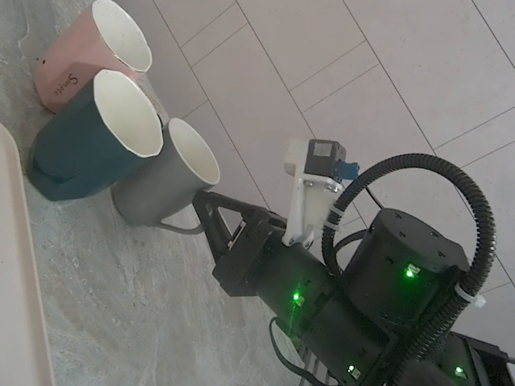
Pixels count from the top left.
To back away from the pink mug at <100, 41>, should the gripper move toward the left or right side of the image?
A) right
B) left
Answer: A) right
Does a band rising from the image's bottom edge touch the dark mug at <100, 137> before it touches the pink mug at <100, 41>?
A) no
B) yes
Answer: B) yes
